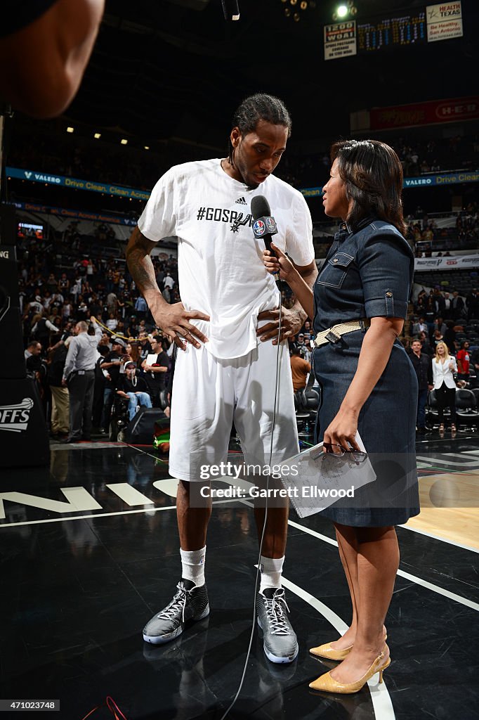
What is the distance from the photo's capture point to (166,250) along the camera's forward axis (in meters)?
23.0

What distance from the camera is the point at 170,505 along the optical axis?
375cm

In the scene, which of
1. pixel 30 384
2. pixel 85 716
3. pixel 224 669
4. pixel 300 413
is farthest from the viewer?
pixel 300 413

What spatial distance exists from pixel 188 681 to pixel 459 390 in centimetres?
811

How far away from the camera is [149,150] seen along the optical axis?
2512 centimetres

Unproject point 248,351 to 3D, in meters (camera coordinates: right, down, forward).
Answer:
(0.04, -0.03, 1.88)

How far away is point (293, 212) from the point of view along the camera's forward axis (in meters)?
2.06

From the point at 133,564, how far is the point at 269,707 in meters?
1.27

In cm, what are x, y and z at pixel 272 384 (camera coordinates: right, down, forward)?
(13, 10, 192)

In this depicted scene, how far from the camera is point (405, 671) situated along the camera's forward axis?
1.63 meters

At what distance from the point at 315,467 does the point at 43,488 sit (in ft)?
11.0

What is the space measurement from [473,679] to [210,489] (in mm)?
1072

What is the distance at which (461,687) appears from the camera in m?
1.54

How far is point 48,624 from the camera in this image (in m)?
1.94

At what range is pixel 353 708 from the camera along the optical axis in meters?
1.45

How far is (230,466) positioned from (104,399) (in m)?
6.50

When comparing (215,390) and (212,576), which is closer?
(215,390)

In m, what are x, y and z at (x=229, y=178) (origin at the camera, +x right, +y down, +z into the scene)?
(-0.04, -0.72, 1.97)

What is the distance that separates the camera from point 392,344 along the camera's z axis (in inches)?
57.6

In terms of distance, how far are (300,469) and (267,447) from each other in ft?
1.30

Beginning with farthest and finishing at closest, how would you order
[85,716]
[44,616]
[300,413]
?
[300,413] > [44,616] > [85,716]

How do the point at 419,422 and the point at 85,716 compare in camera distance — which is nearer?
the point at 85,716

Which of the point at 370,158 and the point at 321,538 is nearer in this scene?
the point at 370,158
